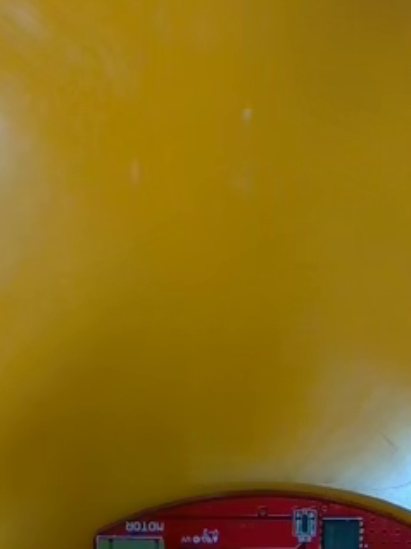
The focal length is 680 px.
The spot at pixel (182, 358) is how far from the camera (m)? 0.099m from the camera.
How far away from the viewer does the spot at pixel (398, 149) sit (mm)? Somewhere near 94mm.
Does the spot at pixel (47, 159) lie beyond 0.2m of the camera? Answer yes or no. no
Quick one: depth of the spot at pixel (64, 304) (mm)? Roughly 95mm from the viewpoint.
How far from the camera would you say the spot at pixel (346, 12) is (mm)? That's 88mm.
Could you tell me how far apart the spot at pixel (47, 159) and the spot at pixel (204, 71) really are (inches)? approx 0.9in
